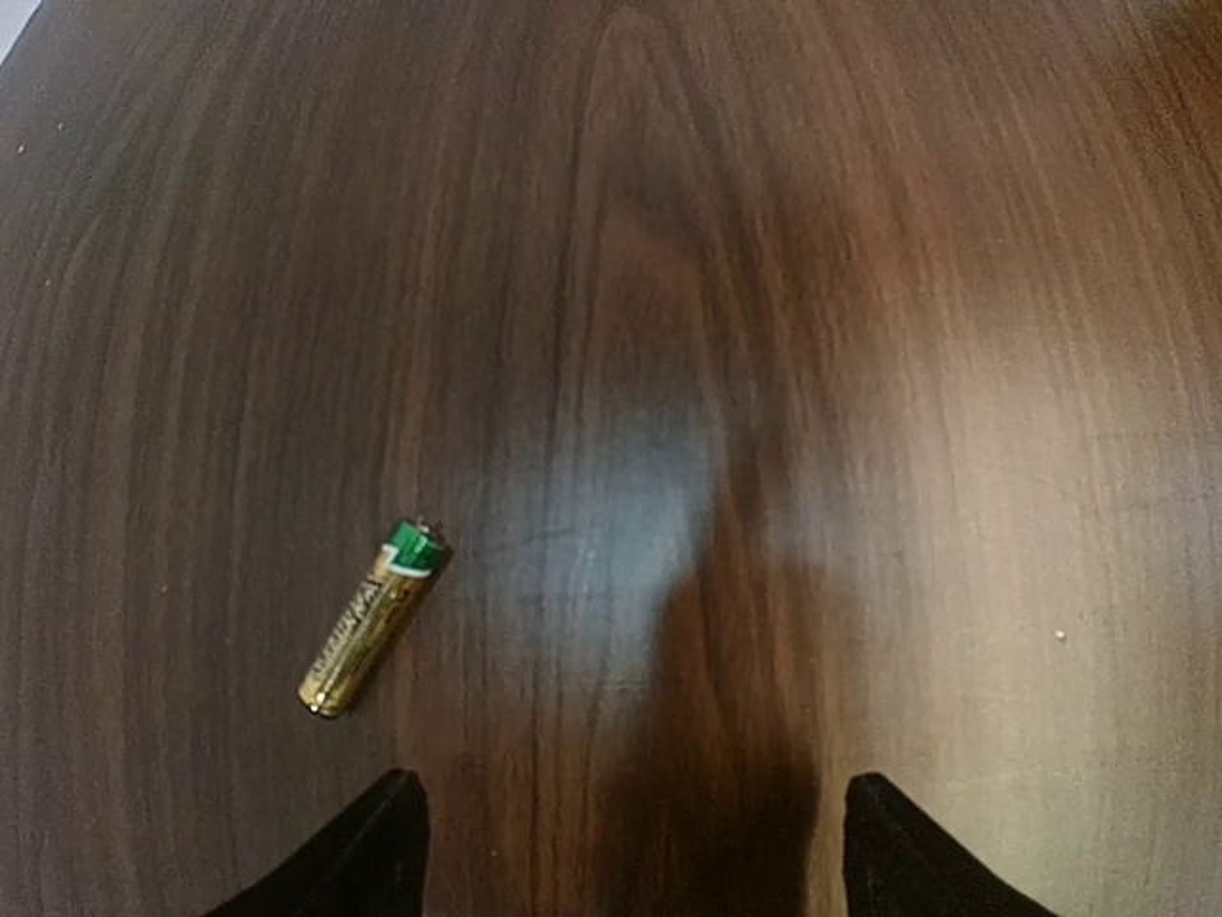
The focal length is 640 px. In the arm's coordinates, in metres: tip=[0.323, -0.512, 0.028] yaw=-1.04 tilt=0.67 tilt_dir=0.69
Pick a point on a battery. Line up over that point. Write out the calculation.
Battery: pixel (413, 554)
Going straight down, the gripper lands at: (643, 789)
Offset right in the picture ≈ -0.042 m
Offset up in the picture ≈ 0.042 m
Picture right, in the arm's axes = (cos(yaw), sin(yaw)) = (cos(-1.04), sin(-1.04)) = (0.506, -0.862)
Picture up, in the arm's axes = (-sin(yaw), cos(yaw)) = (0.862, 0.506)
Move = offset right × picture right + offset up × picture up = -0.042 × (0.506, -0.862) + 0.042 × (0.862, 0.506) = (0.015, 0.057) m
New position = tip + move = (0.323, -0.512) + (0.015, 0.057) = (0.338, -0.455) m
Distance to move = √(0.015² + 0.057²) = 0.059 m
Lined up before moving (within 0.02 m)? 0.059 ≥ 0.02, so no
